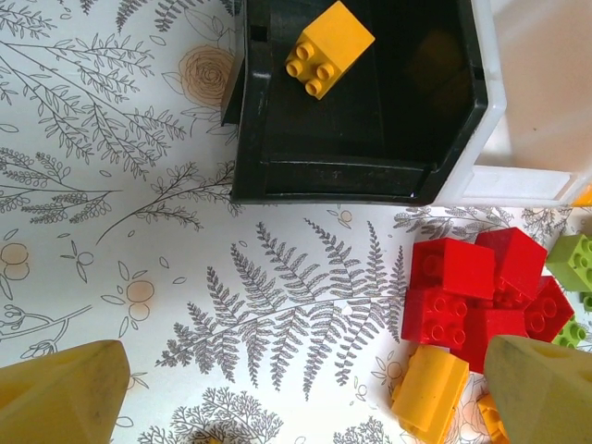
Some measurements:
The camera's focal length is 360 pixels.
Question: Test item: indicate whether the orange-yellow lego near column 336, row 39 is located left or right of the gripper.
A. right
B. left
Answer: A. right

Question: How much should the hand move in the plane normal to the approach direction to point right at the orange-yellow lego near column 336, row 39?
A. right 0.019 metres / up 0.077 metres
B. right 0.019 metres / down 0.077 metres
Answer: A. right 0.019 metres / up 0.077 metres

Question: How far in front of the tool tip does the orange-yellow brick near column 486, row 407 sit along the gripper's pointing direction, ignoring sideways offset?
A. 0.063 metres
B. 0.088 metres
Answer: B. 0.088 metres

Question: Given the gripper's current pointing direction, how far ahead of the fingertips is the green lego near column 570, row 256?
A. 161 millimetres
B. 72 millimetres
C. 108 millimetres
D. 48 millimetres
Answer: A. 161 millimetres

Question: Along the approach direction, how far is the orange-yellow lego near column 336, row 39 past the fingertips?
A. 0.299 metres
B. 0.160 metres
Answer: B. 0.160 metres

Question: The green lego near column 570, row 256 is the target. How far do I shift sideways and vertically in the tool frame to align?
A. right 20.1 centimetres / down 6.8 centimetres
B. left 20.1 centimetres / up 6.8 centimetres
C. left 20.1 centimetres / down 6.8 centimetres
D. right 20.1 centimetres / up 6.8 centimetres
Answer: A. right 20.1 centimetres / down 6.8 centimetres

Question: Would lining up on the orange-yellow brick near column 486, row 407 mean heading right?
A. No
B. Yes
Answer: B. Yes

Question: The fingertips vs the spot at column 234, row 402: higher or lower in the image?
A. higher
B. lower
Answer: A. higher

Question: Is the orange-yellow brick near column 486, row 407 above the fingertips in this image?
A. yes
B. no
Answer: B. no

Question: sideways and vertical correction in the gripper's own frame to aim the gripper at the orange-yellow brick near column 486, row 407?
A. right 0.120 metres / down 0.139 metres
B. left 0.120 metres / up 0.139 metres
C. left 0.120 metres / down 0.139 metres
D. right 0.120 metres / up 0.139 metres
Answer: A. right 0.120 metres / down 0.139 metres

